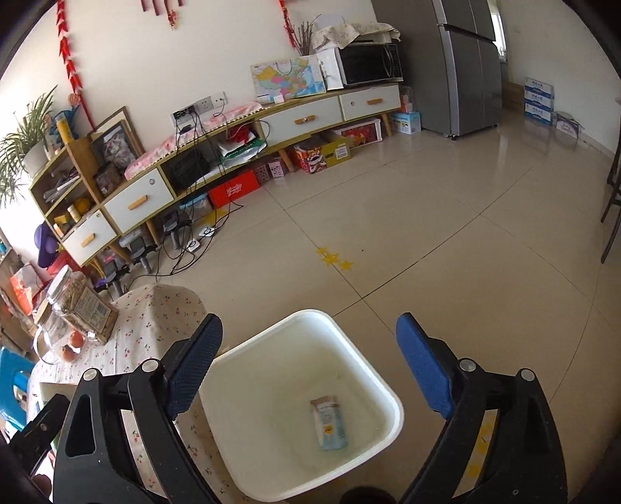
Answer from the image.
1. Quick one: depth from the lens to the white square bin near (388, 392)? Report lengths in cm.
22.6cm
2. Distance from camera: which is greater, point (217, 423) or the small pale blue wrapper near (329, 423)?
the small pale blue wrapper near (329, 423)
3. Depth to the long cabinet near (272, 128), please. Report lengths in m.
1.104m
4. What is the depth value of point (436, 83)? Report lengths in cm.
106.8cm
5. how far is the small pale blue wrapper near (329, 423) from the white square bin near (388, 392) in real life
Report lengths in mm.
258mm
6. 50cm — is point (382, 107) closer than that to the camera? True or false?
false
